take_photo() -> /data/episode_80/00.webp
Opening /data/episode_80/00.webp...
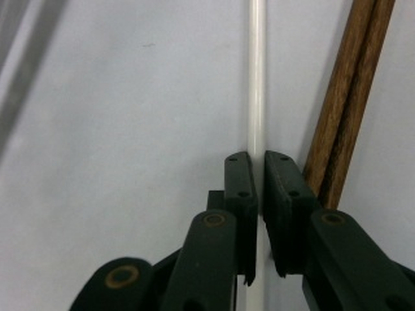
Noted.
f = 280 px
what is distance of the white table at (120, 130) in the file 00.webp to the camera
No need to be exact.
0.11 m
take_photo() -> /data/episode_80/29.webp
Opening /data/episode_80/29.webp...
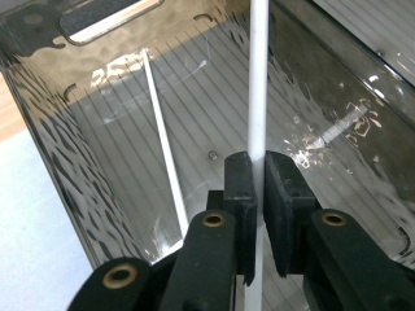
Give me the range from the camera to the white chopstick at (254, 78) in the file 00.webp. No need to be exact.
0.10 m
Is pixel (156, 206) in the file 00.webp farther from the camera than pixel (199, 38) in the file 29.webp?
no
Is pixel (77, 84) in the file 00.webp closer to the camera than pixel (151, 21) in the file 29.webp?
yes
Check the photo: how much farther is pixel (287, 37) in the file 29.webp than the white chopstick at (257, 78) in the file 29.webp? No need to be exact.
0.09 m
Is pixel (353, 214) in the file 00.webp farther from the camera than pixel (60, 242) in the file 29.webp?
no
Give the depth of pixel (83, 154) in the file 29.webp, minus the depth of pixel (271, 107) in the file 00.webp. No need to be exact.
0.10 m
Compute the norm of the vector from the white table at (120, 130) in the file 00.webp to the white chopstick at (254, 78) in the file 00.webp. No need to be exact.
0.05 m
